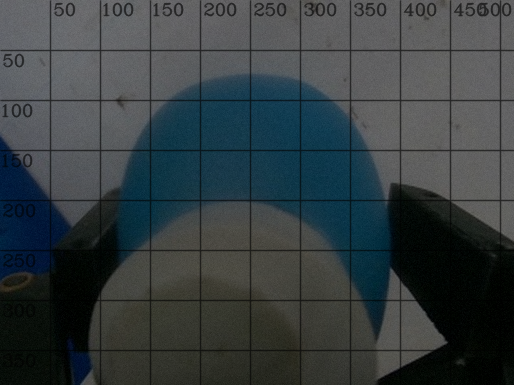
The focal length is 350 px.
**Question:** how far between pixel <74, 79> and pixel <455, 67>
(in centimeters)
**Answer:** 23.0

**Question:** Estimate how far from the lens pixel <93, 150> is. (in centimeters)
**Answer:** 22.6

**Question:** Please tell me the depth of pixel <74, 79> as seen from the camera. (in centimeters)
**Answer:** 21.7

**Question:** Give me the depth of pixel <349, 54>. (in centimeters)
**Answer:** 20.5

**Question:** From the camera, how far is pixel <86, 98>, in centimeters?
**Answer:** 21.9

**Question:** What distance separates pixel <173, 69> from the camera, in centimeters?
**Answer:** 21.2

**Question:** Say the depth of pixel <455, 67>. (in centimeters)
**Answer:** 20.3

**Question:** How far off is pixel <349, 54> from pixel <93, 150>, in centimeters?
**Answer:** 17.1

